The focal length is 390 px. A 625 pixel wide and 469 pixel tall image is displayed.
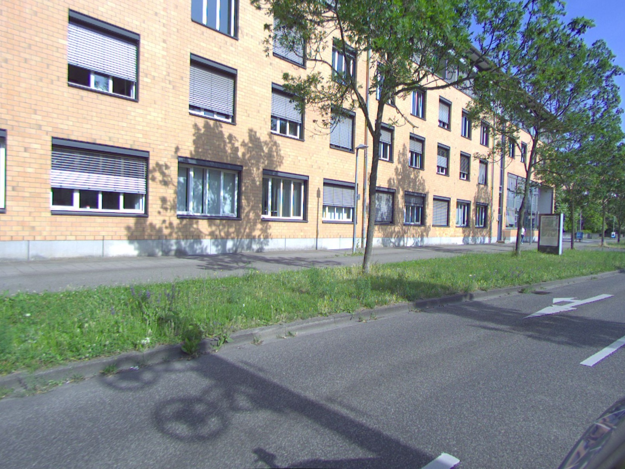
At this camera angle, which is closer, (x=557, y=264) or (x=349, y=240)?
(x=557, y=264)

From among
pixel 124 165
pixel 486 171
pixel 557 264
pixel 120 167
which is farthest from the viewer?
pixel 486 171

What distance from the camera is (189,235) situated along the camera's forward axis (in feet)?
44.3

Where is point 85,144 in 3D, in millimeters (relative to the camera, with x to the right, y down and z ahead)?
(-6613, -2535, 10964)

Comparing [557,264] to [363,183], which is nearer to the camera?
[557,264]

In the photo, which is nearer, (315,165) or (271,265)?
(271,265)

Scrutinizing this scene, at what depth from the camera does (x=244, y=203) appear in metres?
15.2

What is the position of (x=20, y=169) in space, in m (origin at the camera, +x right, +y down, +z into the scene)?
(-7.70, -1.66, 9.85)

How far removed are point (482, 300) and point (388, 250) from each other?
33.3ft

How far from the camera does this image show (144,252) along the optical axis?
40.6 ft

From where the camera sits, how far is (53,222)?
10468 millimetres

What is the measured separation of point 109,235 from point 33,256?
2.05 meters

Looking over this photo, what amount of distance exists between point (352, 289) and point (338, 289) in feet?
1.29

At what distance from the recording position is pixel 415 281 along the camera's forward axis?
9.34 meters

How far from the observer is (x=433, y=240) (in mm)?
26797

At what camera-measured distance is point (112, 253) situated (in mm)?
11648

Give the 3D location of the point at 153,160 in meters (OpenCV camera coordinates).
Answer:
(-5.23, -2.33, 12.47)

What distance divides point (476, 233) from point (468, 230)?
1.59m

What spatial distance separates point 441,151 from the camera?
1099 inches

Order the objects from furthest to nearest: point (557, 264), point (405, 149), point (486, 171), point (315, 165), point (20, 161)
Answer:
point (486, 171) → point (405, 149) → point (315, 165) → point (557, 264) → point (20, 161)

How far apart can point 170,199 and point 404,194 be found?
49.8ft

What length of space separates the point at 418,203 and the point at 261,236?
13.4 m

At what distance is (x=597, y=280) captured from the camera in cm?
1287
